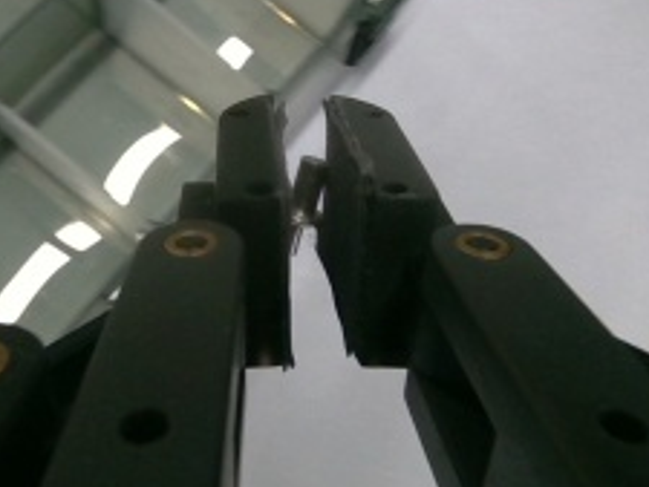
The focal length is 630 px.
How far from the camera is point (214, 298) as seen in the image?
0.070 m

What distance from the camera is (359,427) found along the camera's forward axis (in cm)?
20.1

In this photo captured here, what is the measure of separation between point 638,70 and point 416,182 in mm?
204

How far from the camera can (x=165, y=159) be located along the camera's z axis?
0.198 metres

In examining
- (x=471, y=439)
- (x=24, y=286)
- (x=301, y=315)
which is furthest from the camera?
(x=301, y=315)

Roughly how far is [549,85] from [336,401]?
0.465 ft

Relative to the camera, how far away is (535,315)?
0.232ft

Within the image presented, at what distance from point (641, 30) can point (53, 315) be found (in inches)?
9.64

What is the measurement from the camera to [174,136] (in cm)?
20.0

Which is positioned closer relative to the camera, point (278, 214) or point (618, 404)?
point (618, 404)

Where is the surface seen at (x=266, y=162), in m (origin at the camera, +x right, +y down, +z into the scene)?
(-0.009, -0.012, 0.094)

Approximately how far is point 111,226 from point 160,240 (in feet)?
0.384

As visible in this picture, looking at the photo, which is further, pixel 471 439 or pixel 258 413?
pixel 258 413

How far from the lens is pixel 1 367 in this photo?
60mm

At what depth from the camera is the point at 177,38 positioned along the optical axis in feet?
0.560

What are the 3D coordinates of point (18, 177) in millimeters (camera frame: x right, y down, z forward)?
(-95, -20, 184)

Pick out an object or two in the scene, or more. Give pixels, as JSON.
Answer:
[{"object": "clear box", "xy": [12, 82]}]

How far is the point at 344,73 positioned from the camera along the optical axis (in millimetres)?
220
